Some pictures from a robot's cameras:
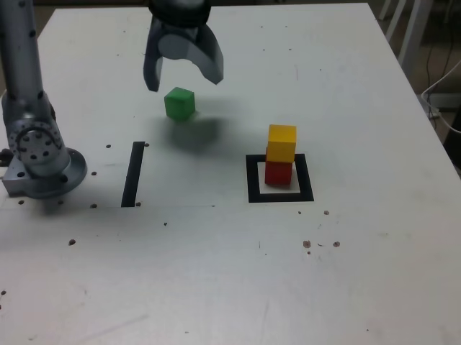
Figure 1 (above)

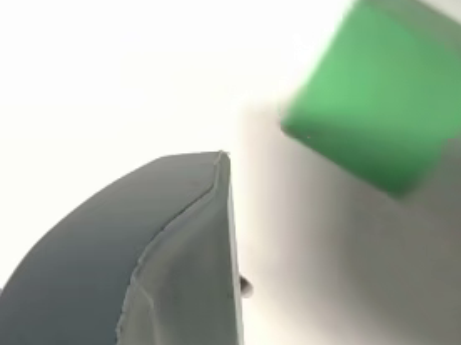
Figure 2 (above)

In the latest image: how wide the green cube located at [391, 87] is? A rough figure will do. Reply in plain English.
I'd put it at 4cm.

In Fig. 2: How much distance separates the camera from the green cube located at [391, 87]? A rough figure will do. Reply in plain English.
Approximately 16cm.

